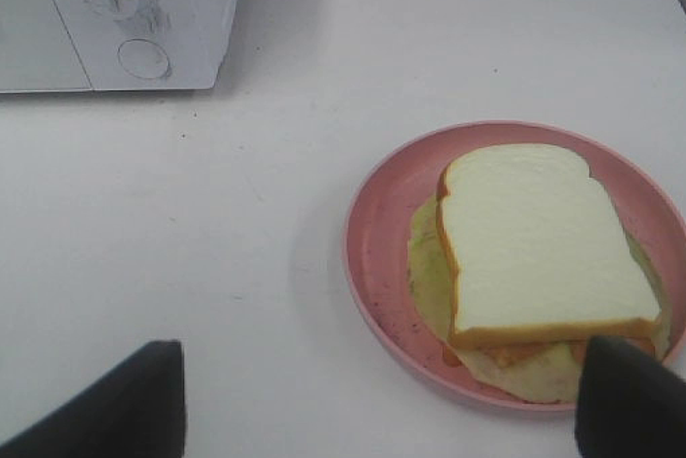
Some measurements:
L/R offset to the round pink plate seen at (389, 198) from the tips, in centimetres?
Right: 1.2 centimetres

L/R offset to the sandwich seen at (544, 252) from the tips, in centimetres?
Right: 9.5 centimetres

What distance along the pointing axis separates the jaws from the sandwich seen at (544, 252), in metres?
0.238 metres

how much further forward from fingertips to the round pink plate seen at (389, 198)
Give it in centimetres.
32.3 centimetres

